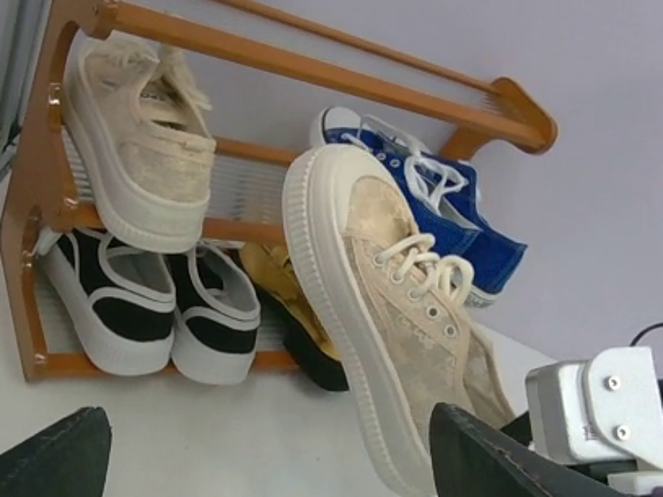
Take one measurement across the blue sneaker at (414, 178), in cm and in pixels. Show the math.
True size ≈ 24.9 cm
Edges: (348, 109), (508, 276)
Size in pixels = √((508 - 348)² + (276 - 109)²) = 231 px
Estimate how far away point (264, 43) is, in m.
0.472
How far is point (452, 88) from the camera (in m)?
0.671
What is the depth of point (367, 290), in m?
0.405
